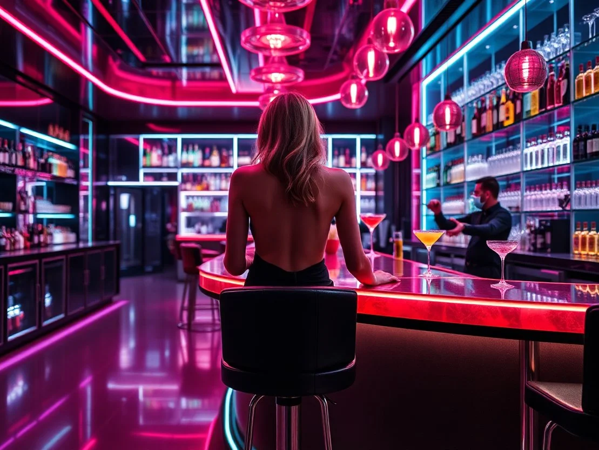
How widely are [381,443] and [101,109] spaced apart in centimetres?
797

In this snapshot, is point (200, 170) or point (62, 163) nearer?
point (62, 163)

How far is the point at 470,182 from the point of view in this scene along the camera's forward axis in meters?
6.20

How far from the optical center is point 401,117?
8972 mm

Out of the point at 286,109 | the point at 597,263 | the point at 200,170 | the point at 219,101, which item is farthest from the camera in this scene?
the point at 200,170

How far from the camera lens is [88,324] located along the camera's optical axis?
6060 mm

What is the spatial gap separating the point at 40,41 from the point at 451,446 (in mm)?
5310

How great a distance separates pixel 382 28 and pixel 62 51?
4.28 metres

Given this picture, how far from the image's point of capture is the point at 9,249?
5.62 m

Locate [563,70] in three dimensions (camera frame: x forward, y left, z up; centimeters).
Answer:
(425, -210, 123)

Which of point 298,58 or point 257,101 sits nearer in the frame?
point 298,58

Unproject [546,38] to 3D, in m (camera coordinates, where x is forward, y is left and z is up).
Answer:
(4.65, -2.15, 1.62)

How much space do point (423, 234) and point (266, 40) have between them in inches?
80.9

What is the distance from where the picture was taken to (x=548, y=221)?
4.29 metres

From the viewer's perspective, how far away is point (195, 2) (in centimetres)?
482

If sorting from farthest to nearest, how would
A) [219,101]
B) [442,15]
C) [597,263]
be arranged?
[219,101] > [442,15] > [597,263]

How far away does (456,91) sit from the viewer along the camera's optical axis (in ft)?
21.9

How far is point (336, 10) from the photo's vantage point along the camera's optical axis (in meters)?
5.09

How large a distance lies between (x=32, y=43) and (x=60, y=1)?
0.78m

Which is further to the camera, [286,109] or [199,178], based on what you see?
[199,178]

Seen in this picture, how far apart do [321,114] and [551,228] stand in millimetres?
5491

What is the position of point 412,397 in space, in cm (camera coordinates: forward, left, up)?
(220, -47, -71)

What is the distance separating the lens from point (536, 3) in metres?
4.79
